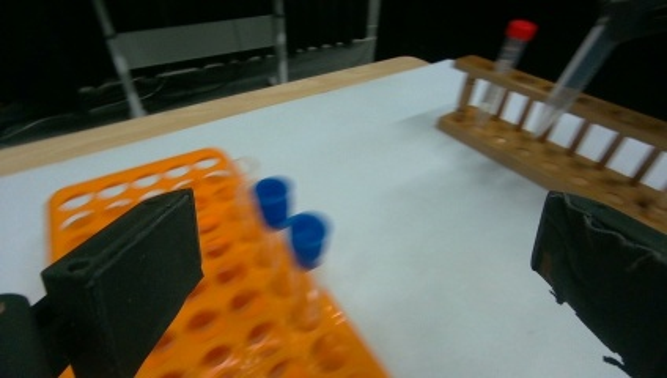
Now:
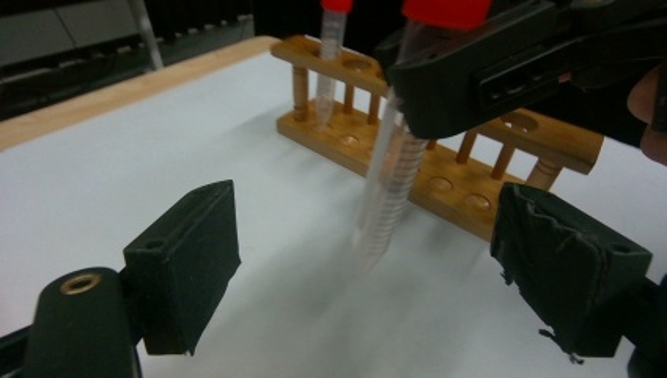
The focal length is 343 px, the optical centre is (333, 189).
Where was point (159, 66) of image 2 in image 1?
[285, 74]
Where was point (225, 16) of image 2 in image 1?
[342, 39]
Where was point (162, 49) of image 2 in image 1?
[288, 61]
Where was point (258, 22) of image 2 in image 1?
[380, 46]
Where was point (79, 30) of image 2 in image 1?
[230, 39]
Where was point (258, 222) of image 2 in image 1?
[430, 185]
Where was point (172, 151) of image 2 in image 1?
[358, 129]
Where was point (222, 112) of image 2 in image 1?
[390, 108]
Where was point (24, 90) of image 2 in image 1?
[178, 83]
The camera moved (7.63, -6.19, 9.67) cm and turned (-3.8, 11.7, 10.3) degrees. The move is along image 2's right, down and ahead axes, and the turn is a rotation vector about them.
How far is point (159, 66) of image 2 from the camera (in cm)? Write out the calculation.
In image 1: (285, 74)
Lens distortion: small
Corrected for the turn = (285, 74) rotated by (3.8, -11.7, -10.3) degrees = (184, 59)
Parallax in x = 184 − 159 = 25 px
Pixels from centre = 184 − 333 = -149 px
Depth = (focal length × move right − pixels from centre × move ahead) ÷ parallax = (343 × 7.63 − (-149) × 9.67) ÷ 25 = (2617.09 − (-1440.83)) ÷ 25 = 4057.92 ÷ 25 = 162.3 cm
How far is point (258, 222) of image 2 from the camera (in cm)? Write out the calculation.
In image 1: (430, 185)
Lens distortion: small
Corrected for the turn = (430, 185) rotated by (3.8, -11.7, -10.3) degrees = (354, 152)
Parallax in x = 354 − 258 = 96 px
Pixels from centre = 354 − 333 = 21 px
Depth = (focal length × move right − pixels from centre × move ahead) ÷ parallax = (343 × 7.63 − 21 × 9.67) ÷ 96 = (2617.09 − 203.07) ÷ 96 = 2414.02 ÷ 96 = 25.1 cm
